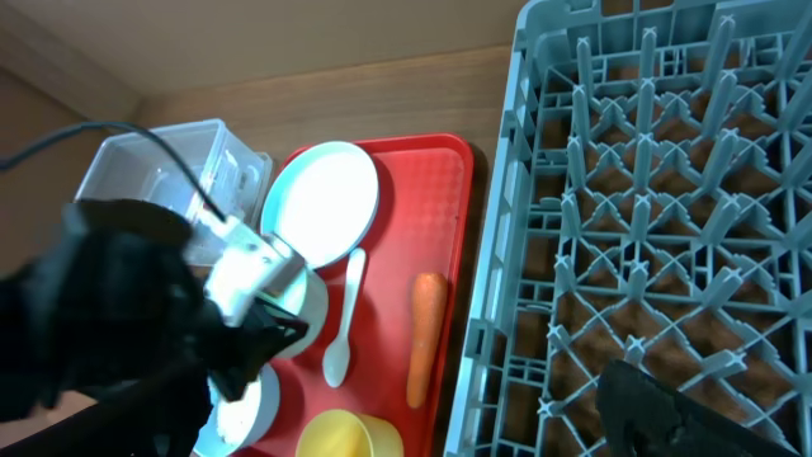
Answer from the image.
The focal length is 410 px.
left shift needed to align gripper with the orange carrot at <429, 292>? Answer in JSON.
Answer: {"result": false}
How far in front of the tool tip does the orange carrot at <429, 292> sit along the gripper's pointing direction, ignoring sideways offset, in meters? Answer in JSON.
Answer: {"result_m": 0.272}
